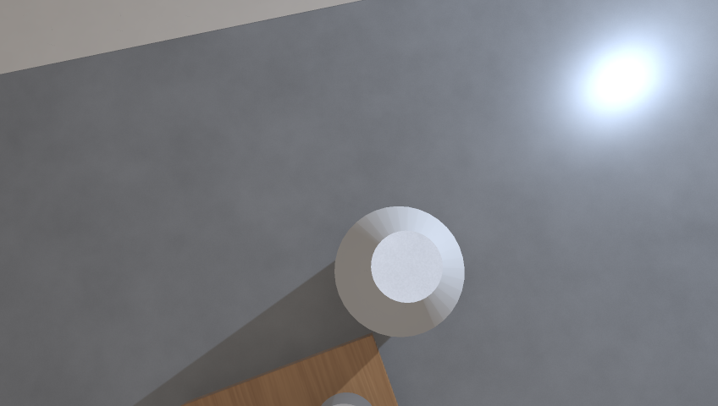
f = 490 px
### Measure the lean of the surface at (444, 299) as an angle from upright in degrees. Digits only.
31

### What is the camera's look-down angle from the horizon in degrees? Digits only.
80

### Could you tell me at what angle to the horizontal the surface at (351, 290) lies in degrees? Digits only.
59

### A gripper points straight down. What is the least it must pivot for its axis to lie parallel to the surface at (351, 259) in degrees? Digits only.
31

